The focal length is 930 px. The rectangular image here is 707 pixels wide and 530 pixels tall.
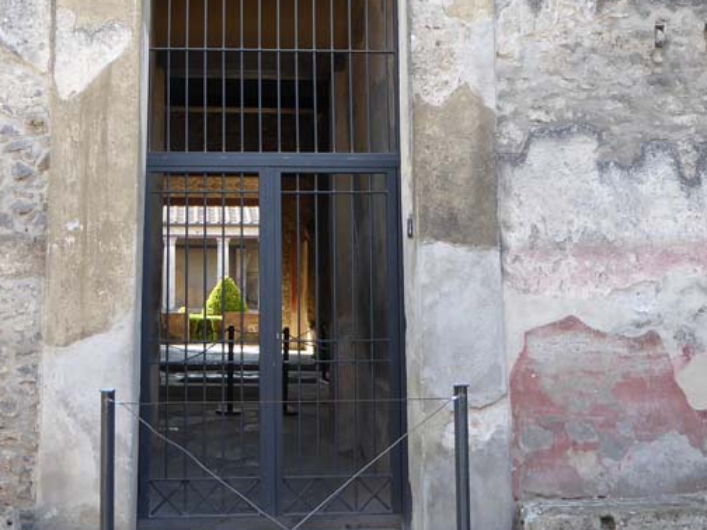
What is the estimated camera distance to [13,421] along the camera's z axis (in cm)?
487

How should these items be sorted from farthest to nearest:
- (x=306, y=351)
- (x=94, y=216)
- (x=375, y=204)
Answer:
(x=306, y=351) > (x=375, y=204) > (x=94, y=216)

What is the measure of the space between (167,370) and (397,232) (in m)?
1.64

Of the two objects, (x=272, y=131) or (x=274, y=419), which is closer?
(x=274, y=419)

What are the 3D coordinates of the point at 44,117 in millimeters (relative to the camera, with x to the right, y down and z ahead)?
(-1704, -815, 4981)

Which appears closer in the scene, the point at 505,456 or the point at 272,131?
the point at 505,456

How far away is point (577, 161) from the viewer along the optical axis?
5.38 metres

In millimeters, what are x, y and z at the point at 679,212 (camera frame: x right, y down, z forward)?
(1843, -307, 5455)

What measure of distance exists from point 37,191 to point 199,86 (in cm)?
349

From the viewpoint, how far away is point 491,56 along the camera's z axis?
531 cm

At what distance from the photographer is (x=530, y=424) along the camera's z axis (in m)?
5.26

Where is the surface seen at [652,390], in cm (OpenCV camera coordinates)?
(165, 69, 538)

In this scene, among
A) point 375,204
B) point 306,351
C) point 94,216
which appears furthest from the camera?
point 306,351

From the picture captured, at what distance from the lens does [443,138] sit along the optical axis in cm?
524

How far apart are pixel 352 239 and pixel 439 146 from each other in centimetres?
106

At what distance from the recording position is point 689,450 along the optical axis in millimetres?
5382

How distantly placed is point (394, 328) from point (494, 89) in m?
1.53

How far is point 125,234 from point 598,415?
2.77 m

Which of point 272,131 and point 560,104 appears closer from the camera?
point 560,104

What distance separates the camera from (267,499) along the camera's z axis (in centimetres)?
548

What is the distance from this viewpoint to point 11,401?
4870 mm

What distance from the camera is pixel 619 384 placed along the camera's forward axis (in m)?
5.35

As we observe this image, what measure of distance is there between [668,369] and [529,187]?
127 centimetres
